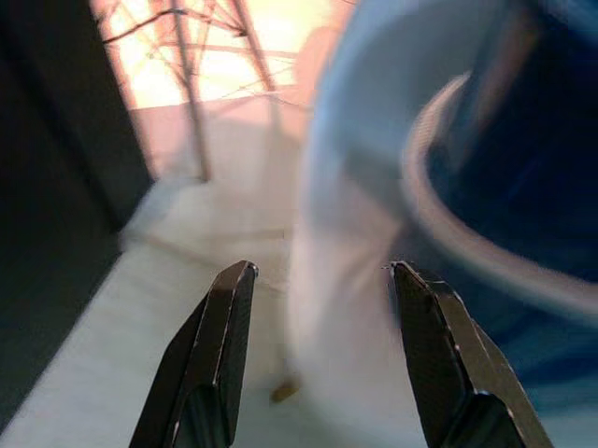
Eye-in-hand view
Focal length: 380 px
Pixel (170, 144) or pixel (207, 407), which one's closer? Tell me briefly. Pixel (207, 407) is nearer the lens.
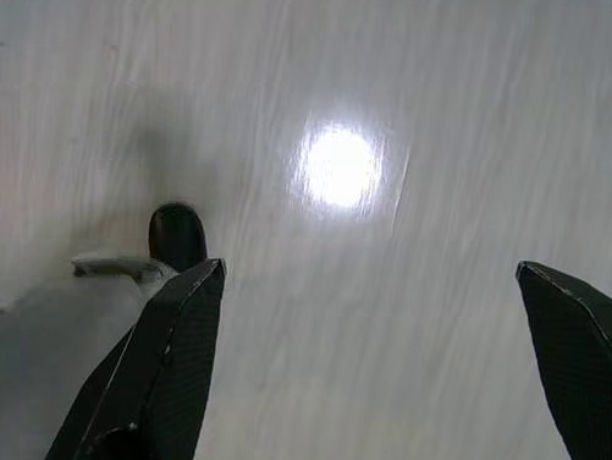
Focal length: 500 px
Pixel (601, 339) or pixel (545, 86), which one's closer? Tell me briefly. Pixel (601, 339) is nearer the lens.
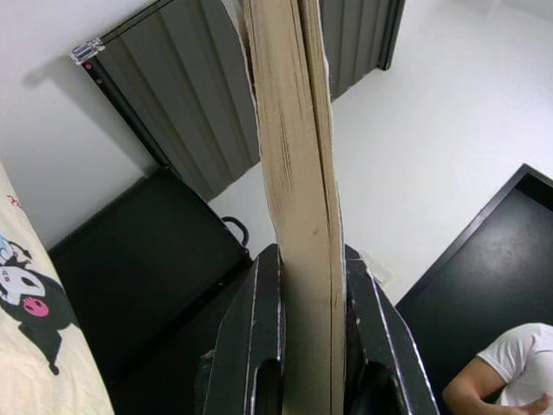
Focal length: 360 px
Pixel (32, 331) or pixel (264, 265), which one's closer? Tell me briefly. Pixel (264, 265) is nearer the lens.
